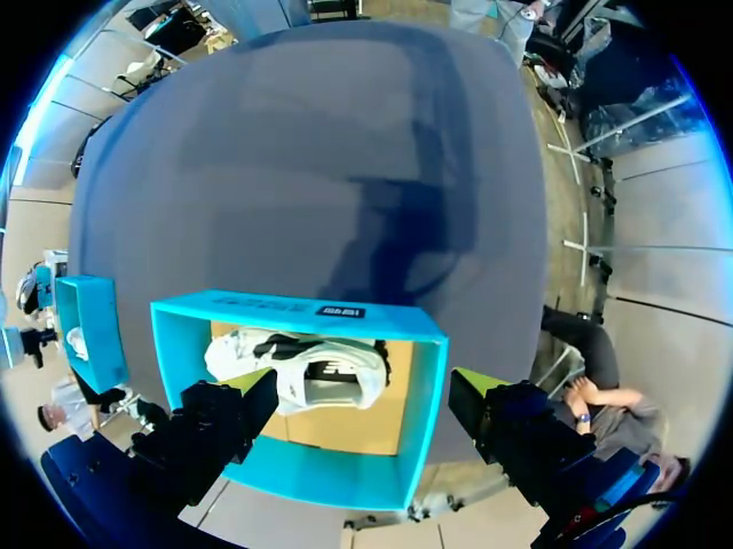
Range to the spot at pixel column 542, row 347?
A: 1128 millimeters B: 1973 millimeters C: 645 millimeters D: 3453 millimeters
A: 1128 millimeters
Judging from the image, how far is the spot at pixel column 341, row 143 from the spot at pixel column 335, row 260?
A: 415 millimeters B: 190 millimeters C: 907 millimeters
B: 190 millimeters
How far into the scene is the spot at pixel column 335, row 260, counting from the camera?
A: 357 millimeters B: 177 millimeters
A: 357 millimeters
500 millimeters — is the spot at pixel column 341, row 143 closer than that to the camera?
A: Yes B: No
A: Yes
So how far away from us is the spot at pixel column 546, row 141 in this picture?
A: 996 millimeters B: 463 millimeters
A: 996 millimeters
Please tell me the depth of the spot at pixel column 417, row 268 as seen from the camera.
A: 352 millimeters B: 142 millimeters C: 555 millimeters D: 224 millimeters
A: 352 millimeters
Where along the depth axis is the spot at pixel column 449, row 205, counting from the camera?
A: 343 millimeters B: 644 millimeters
A: 343 millimeters
What's the camera depth reading for the spot at pixel column 286, row 259?
A: 224 millimeters B: 360 millimeters
B: 360 millimeters
